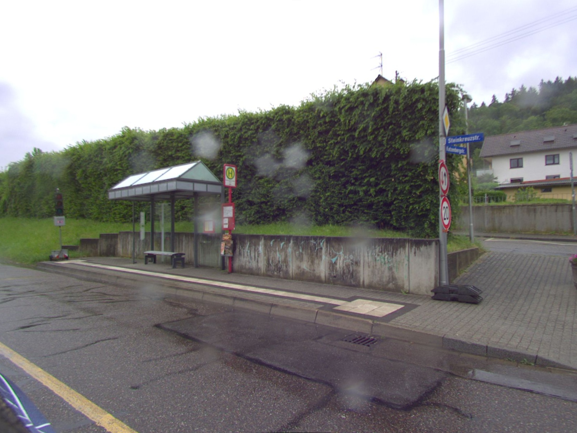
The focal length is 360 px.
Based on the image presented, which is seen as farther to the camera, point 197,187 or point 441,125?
point 197,187

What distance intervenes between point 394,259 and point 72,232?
686 inches

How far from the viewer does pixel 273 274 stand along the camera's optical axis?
364 inches

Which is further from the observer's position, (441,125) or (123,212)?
(123,212)

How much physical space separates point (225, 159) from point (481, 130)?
9.23 meters

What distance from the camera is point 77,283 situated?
10214 millimetres

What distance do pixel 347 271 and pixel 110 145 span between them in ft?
51.9

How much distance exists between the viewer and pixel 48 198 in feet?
79.0

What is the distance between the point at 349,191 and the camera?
1022 cm

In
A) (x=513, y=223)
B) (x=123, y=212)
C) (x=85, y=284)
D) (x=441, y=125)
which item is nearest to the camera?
(x=441, y=125)

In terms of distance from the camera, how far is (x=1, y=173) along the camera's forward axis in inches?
1322

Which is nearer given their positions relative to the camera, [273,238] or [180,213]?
[273,238]

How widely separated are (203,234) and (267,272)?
11.7ft

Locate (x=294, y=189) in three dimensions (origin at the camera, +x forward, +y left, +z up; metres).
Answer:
(11.57, -0.21, 0.82)

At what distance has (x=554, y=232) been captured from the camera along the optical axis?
14.2 m

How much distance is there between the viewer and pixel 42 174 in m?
24.0

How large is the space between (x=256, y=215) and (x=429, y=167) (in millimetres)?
6511

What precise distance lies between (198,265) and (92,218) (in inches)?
470

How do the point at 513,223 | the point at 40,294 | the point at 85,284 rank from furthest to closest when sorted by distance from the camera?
1. the point at 513,223
2. the point at 85,284
3. the point at 40,294

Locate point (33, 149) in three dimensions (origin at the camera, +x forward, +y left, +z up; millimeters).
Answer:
(25884, 17926, 4602)

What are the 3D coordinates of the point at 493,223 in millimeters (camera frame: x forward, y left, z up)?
(15604, -9036, -300)

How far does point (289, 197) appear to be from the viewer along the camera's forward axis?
11808 millimetres

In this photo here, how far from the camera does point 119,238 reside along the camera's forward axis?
15974mm
